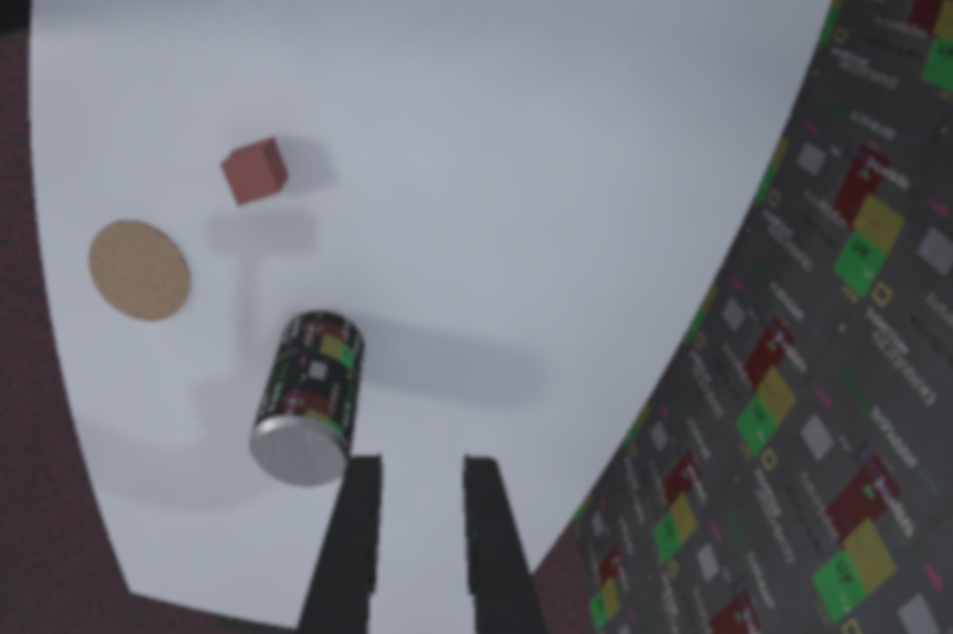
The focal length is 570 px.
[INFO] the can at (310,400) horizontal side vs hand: left
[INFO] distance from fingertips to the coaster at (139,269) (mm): 364
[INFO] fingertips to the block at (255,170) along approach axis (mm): 244
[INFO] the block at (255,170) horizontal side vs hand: left
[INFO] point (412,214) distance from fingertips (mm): 283
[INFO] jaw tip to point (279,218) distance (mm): 301
